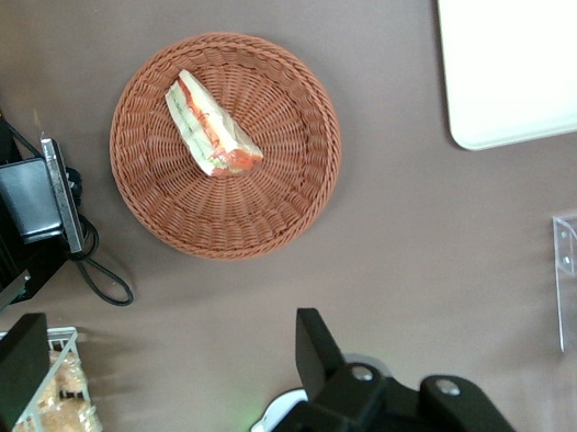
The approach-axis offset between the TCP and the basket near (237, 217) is 437mm.
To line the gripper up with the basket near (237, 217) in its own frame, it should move 27mm right and 82mm down.
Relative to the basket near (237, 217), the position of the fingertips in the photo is lower.
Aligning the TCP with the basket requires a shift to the right.
